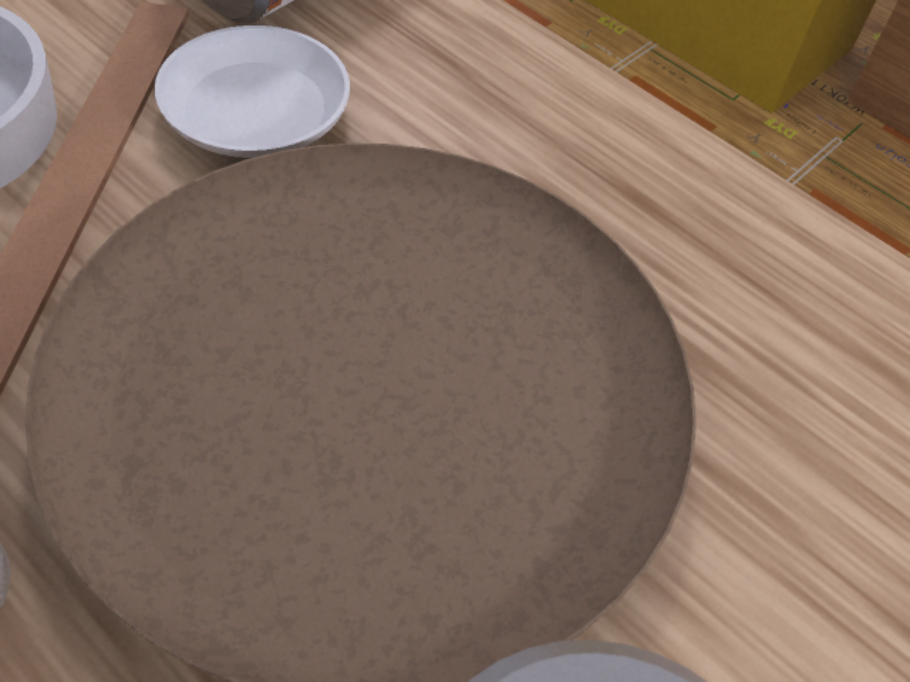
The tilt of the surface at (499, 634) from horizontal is 22 deg.
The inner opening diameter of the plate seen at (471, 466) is 9 in.
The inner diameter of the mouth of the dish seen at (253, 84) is 3 in.
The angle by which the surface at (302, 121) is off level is 0 deg.
